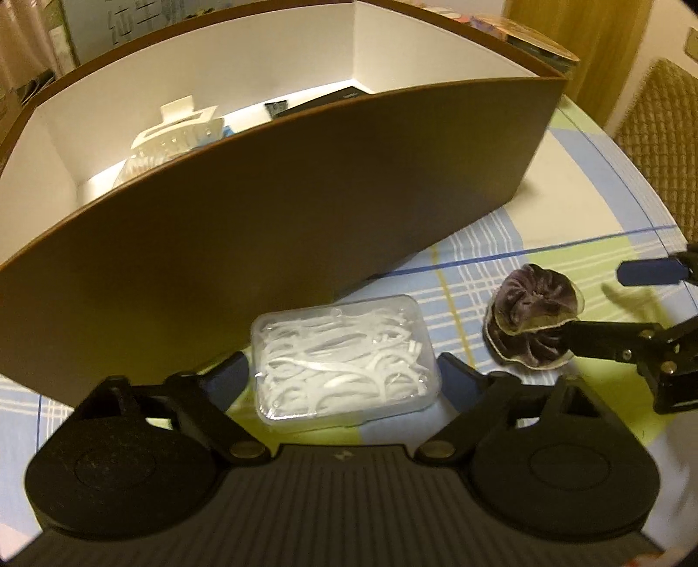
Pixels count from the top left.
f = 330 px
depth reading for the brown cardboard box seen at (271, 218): 0.11 m.
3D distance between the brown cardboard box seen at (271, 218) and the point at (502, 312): 0.13 m.
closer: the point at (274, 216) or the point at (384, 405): The point at (274, 216).
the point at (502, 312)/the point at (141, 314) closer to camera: The point at (141, 314).
